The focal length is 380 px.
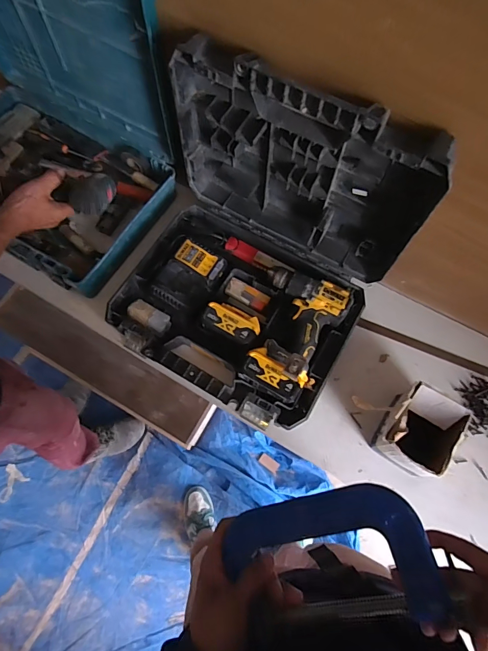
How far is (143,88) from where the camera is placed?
720 mm

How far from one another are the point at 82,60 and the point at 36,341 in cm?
75.9

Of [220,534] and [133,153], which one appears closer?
[220,534]

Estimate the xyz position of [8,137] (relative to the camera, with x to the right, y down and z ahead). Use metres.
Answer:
(-0.561, -0.447, 0.906)

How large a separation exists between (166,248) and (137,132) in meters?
0.281

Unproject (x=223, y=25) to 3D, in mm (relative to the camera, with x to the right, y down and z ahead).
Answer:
(-29, -431, 546)

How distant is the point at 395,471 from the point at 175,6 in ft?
2.773

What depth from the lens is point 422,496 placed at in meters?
0.694

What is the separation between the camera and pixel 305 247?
78.0cm

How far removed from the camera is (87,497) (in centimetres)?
138.1

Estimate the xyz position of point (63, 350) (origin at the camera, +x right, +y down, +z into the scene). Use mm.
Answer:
(-531, 74, 1119)

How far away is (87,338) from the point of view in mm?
1073

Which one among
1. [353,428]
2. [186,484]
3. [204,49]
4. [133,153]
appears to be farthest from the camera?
[186,484]

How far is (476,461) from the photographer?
0.711 m

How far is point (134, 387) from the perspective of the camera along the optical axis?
3.532 ft

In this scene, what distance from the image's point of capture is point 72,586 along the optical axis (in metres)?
1.293

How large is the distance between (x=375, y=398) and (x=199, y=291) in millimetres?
412

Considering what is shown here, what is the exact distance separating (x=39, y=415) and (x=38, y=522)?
0.765m

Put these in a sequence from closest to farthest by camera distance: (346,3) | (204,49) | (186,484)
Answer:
(346,3) < (204,49) < (186,484)

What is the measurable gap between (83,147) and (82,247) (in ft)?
0.894

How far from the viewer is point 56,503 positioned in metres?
1.365

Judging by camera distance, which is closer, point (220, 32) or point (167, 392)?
point (220, 32)

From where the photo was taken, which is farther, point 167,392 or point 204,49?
point 167,392
